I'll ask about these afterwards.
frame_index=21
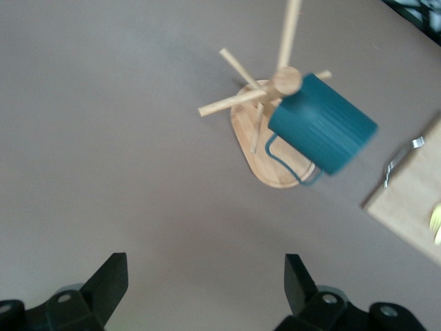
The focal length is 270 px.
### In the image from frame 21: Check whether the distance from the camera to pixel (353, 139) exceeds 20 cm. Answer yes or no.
yes

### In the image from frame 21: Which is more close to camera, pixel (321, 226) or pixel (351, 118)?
pixel (351, 118)

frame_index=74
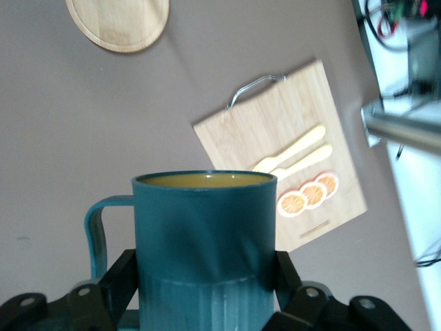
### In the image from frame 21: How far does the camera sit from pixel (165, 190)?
roughly 55.9 cm

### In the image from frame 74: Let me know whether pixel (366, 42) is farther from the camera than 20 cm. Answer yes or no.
yes

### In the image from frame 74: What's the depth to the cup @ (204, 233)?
roughly 11.0 cm

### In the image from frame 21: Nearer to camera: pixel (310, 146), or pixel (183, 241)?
pixel (310, 146)

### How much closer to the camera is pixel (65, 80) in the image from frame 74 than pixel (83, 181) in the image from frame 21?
16.1 cm

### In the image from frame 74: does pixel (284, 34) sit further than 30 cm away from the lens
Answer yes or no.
yes

